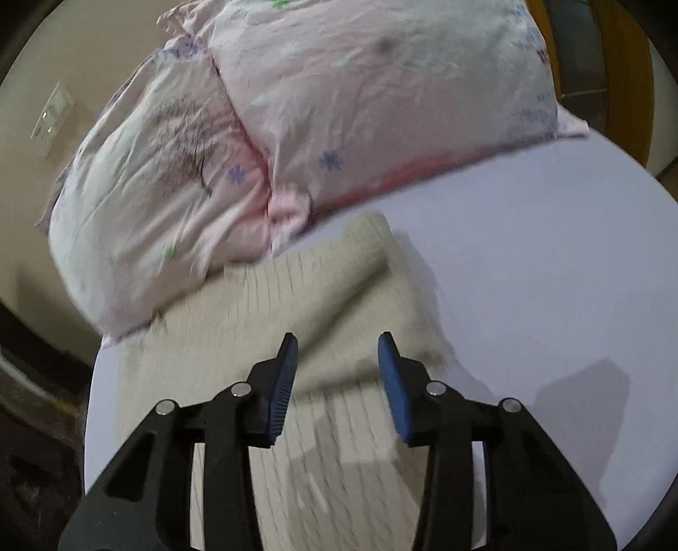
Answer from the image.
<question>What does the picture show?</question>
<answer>A two-fingered gripper is held over a cream ribbed knit garment on a pale surface, with printed pillows behind it.</answer>
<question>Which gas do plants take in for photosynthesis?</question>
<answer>Carbon dioxide</answer>
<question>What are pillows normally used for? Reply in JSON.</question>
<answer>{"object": "pillow", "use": "supporting the head while resting or sleeping"}</answer>
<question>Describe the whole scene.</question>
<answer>A cream ribbed knit garment lies partly folded on a pale, bed-like surface, with white and pink printed pillows behind it. A dark two-fingered gripper reaches in from the bottom of the view. A beige wall with a white switch plate is at the upper left, and brown wooden furniture is at the upper right.</answer>
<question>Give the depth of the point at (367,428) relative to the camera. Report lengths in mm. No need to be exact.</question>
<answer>Around 159 millimetres</answer>
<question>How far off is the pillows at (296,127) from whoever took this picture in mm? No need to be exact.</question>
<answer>Around 242 millimetres</answer>
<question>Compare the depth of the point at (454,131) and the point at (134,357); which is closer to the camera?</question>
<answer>The point at (454,131)</answer>
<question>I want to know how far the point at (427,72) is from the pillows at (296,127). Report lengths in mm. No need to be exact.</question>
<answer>Around 151 millimetres</answer>
